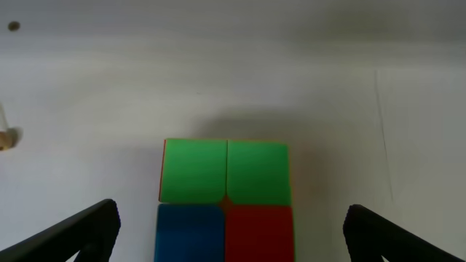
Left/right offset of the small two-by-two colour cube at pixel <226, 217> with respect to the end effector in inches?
0.1 inches to the left
